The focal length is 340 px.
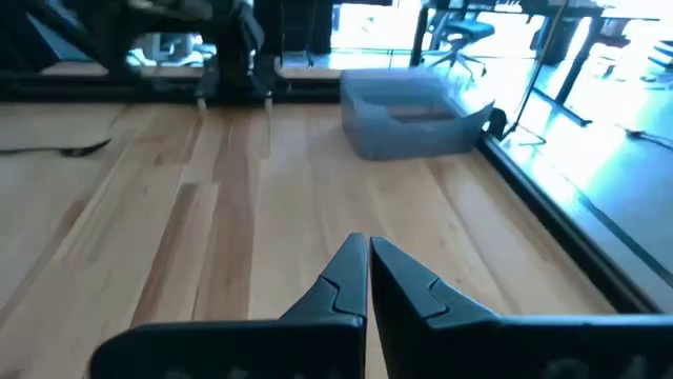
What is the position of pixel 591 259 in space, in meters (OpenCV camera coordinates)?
(0.243, 0.068, 0.331)

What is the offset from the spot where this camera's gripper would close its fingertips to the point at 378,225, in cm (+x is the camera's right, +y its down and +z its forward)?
(2.8, 2.0, 25.9)

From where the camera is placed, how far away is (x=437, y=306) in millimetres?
62

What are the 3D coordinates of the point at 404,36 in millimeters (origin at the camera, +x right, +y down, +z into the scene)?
(619, -1529, 3404)

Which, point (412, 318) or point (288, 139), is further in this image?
point (288, 139)

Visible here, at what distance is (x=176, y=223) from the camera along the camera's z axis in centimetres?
34.7

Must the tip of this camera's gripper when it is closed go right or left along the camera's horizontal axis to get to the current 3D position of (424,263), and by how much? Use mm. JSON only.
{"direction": "right", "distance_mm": 69}

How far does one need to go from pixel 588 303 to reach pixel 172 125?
0.550 metres

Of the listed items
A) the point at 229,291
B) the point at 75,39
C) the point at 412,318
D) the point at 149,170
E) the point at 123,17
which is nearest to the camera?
the point at 412,318

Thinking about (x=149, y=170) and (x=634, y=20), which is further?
(x=634, y=20)

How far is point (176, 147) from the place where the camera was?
458 millimetres

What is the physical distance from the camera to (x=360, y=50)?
3.485 metres

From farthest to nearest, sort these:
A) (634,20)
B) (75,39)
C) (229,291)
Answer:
(634,20), (75,39), (229,291)

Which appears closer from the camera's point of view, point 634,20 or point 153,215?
point 153,215

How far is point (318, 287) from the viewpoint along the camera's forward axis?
0.069 m

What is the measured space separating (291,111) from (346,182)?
211 mm

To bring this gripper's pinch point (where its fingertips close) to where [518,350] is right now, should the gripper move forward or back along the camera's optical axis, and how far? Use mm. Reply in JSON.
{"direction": "back", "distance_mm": 73}

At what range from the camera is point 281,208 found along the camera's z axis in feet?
1.240

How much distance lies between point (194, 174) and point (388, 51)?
3421 millimetres

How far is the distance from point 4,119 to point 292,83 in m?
0.426

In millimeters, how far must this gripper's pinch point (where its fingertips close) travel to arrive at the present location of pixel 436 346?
57

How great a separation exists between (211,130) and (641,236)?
2111 mm

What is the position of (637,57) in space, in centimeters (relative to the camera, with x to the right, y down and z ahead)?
(312.7, -139.9, 359.0)

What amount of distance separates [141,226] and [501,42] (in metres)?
3.907

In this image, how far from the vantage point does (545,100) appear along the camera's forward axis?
306.0 centimetres

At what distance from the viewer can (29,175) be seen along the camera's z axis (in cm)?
38.9

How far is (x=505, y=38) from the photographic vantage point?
342.0 centimetres
